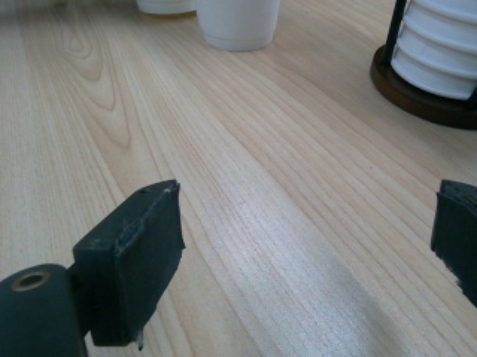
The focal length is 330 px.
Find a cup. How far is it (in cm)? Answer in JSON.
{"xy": [237, 21], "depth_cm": 24.1}
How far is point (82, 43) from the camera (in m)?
0.258
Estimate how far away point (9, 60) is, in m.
0.235
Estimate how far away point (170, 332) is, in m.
0.112
